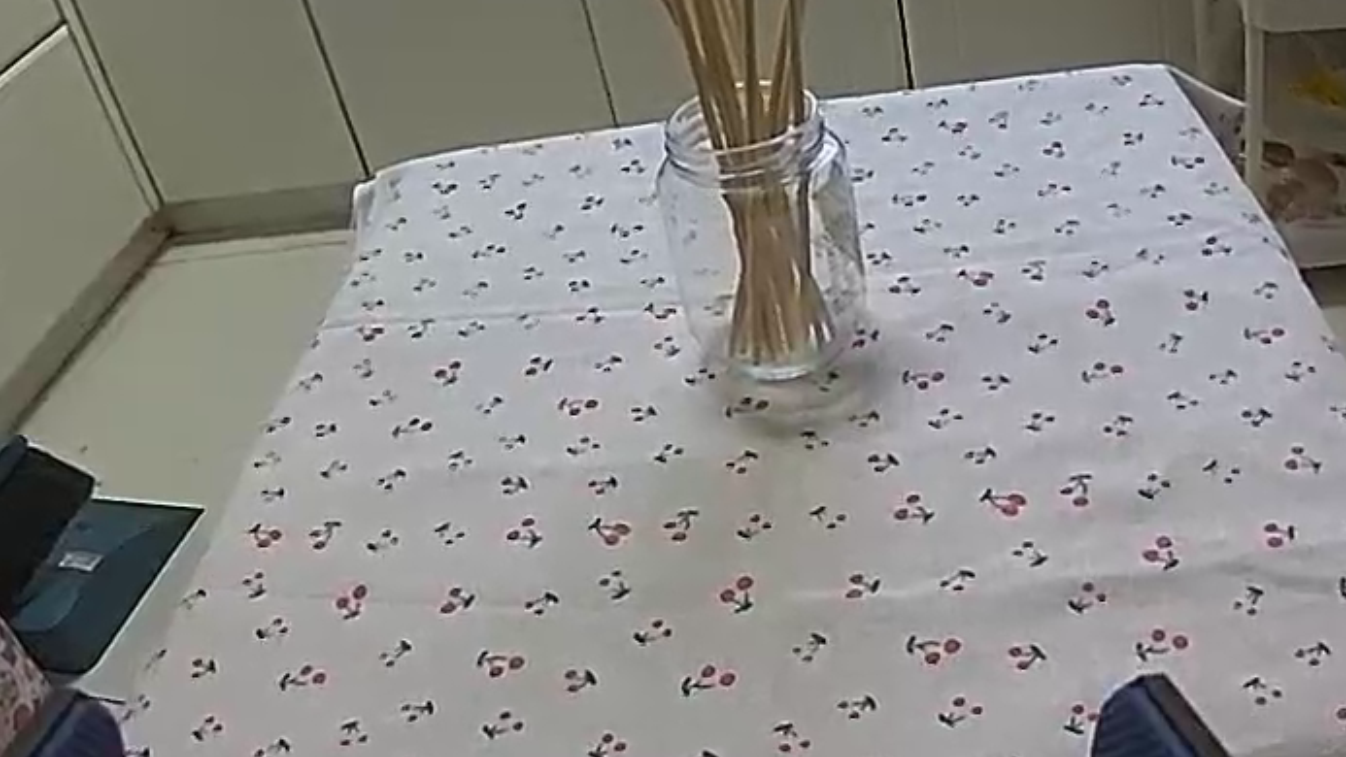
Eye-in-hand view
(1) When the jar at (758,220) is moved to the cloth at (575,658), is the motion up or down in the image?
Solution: down
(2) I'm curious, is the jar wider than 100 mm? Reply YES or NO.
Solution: NO
